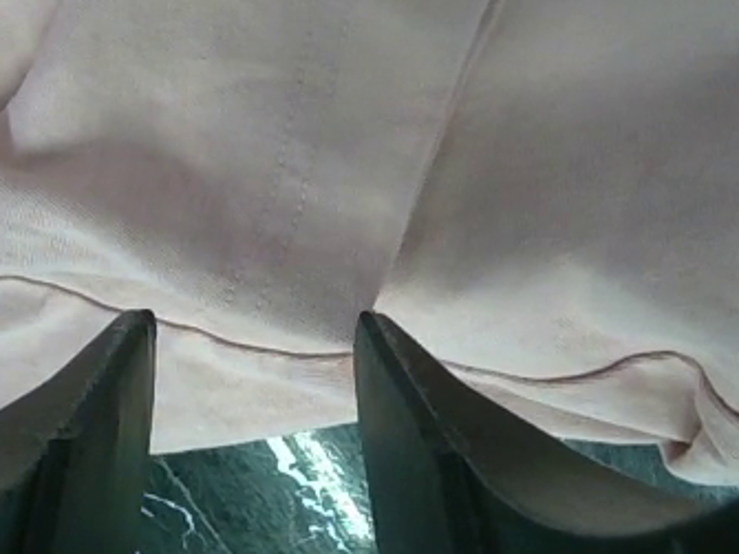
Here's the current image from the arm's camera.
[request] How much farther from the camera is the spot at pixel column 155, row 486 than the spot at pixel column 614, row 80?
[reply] Roughly 141mm.
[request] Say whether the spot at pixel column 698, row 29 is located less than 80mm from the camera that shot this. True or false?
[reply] False.
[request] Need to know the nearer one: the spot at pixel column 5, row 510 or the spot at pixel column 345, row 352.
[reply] Pretty sure it's the spot at pixel column 5, row 510.
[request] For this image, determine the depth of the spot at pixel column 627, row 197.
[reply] The spot at pixel column 627, row 197 sits about 142mm away.
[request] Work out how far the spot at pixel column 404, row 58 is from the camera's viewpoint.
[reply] I'd say 142mm.
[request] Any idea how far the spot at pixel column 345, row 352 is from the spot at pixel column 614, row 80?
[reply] I'd say 77mm.
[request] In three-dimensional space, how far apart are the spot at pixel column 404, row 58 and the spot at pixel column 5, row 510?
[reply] Straight line: 99mm.
